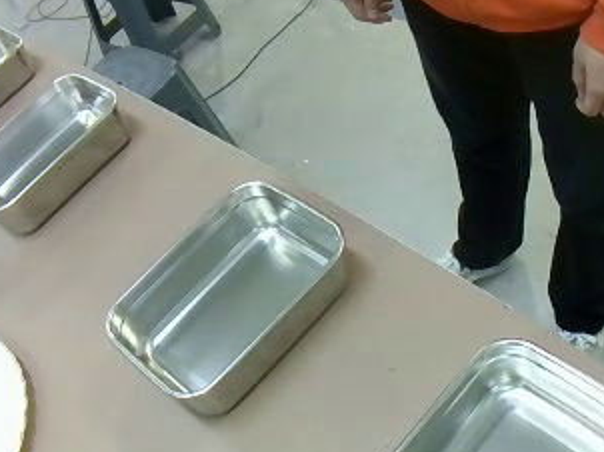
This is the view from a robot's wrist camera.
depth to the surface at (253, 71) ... 233.2 cm.
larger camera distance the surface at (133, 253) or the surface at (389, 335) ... The surface at (133, 253).
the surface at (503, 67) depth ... 106.5 cm.
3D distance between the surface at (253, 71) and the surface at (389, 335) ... 188.7 cm.
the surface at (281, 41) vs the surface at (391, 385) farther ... The surface at (281, 41).
